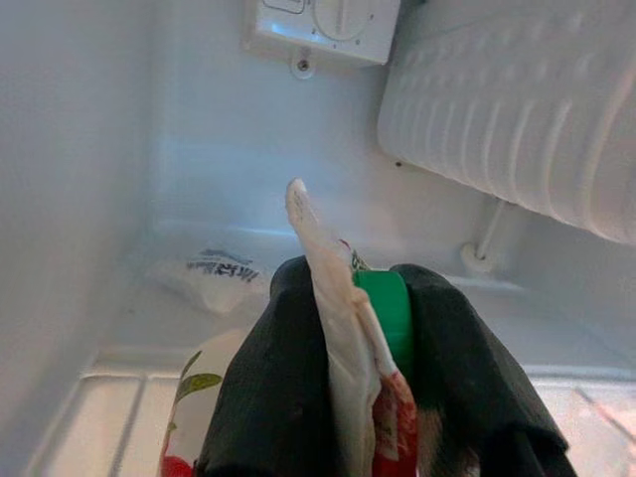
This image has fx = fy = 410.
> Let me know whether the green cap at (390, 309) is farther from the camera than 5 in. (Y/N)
N
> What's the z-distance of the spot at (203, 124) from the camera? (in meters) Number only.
0.250
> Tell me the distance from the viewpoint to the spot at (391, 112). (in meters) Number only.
0.244
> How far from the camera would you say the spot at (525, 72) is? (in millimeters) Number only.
141
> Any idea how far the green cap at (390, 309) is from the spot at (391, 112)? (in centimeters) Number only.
19.7
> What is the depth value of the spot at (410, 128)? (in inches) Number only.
8.7
